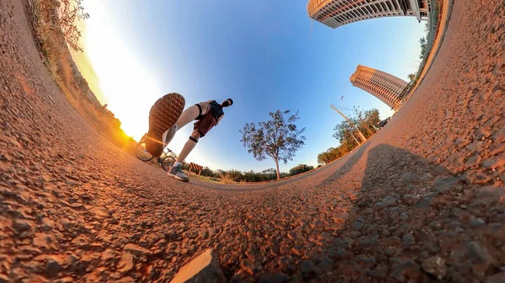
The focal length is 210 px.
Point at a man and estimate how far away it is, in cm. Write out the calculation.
Pixel: (177, 120)
Edges: (149, 152), (231, 98)
Span in the image = √((231 - 149)² + (152 - 98)²) = 98 px
Physical span ≈ 150.0 cm
Distance = focal length · physical span / span in the image = 210 · 150.0 / 98 = 321.4 cm
